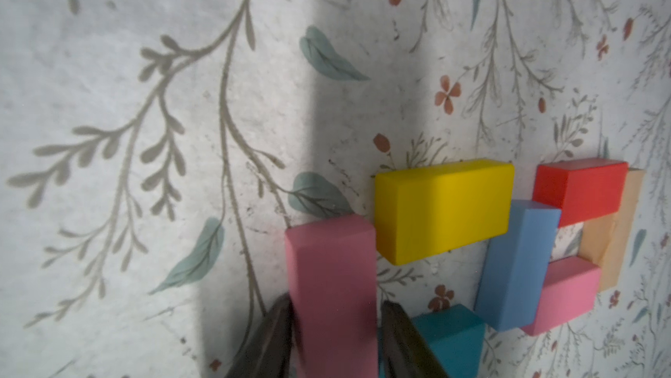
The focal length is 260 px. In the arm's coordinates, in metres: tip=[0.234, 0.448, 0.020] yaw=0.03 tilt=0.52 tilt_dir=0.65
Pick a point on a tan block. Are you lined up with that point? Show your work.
Tan block: at (618, 230)
Where the gripper would land: (341, 317)
Offset right in the picture ~ 0.189 m
Offset up in the picture ~ 0.003 m
Picture right, in the arm's axes = (cos(yaw), sin(yaw)) = (cos(0.03), sin(0.03)) = (1.000, 0.030)
Picture up, in the arm's axes = (-sin(yaw), cos(yaw)) = (-0.030, 1.000)
Move = offset right * picture right + offset up * picture up = 0.189 * (1.000, 0.030) + 0.003 * (-0.030, 1.000) = (0.189, 0.009) m
Target = tip + move = (0.234, 0.448) + (0.189, 0.009) = (0.423, 0.457) m
Length of the move = sqrt(0.189**2 + 0.009**2) = 0.189 m
Lined up (within 0.02 m)? 0.189 >= 0.02, so no
